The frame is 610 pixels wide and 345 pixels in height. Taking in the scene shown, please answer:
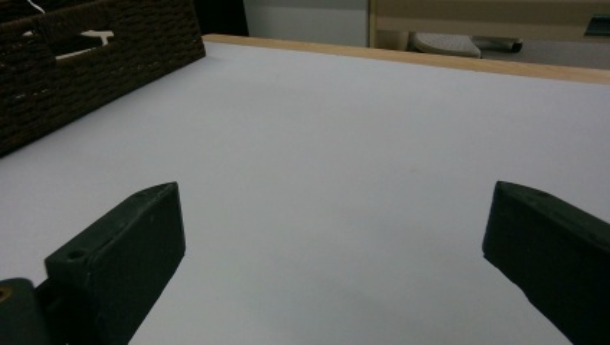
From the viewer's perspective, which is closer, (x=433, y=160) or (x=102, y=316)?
(x=102, y=316)

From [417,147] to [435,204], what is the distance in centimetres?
7.3

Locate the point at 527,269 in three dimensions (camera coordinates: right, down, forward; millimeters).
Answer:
(54, 24, 76)

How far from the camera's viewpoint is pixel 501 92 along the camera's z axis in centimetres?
35.0

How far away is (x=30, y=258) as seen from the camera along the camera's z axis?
23.9cm

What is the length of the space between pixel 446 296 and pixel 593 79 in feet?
1.260

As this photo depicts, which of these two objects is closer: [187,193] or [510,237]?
[510,237]

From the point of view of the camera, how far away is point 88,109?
1.372 feet

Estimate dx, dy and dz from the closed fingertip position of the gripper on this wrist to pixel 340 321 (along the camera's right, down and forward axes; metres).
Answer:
(0.012, 0.079, 0.066)

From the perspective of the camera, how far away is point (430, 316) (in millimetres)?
174

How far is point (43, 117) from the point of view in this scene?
0.377 m

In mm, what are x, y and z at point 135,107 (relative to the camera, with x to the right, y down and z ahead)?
(-231, -89, 426)

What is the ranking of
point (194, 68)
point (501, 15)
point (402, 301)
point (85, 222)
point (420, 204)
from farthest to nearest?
point (501, 15) > point (194, 68) > point (85, 222) > point (420, 204) > point (402, 301)

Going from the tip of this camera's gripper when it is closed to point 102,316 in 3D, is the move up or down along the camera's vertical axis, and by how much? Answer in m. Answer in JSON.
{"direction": "down", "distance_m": 0.022}

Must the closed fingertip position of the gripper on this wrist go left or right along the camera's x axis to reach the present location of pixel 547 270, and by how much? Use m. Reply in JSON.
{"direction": "right", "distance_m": 0.046}

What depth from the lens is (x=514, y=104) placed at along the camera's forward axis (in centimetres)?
32.9

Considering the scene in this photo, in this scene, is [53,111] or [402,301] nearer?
[402,301]

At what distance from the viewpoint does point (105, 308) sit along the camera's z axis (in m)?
0.063

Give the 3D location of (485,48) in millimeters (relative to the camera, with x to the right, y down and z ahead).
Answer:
(1048, -719, 1798)

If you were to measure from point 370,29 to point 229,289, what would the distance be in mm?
1506

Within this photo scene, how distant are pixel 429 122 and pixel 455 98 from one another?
0.061m

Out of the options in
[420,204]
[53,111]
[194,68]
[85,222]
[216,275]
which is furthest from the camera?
[194,68]

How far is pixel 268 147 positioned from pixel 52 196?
21.0 cm

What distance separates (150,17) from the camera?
17.82 inches

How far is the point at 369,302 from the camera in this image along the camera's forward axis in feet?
0.605

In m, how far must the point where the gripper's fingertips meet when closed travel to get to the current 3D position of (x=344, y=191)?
0.147

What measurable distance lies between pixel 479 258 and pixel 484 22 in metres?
1.366
